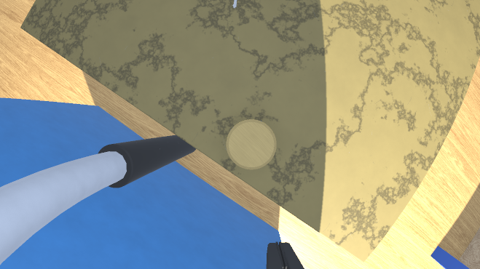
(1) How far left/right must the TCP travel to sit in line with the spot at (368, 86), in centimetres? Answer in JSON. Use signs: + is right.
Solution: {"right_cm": 25.1}
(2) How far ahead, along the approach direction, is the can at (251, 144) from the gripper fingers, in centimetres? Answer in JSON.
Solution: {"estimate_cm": 25.0}
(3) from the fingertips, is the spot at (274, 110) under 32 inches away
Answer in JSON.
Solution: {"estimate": true}
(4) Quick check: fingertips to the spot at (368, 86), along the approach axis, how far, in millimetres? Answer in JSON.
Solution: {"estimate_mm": 363}
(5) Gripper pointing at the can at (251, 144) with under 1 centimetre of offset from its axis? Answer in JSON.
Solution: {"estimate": false}
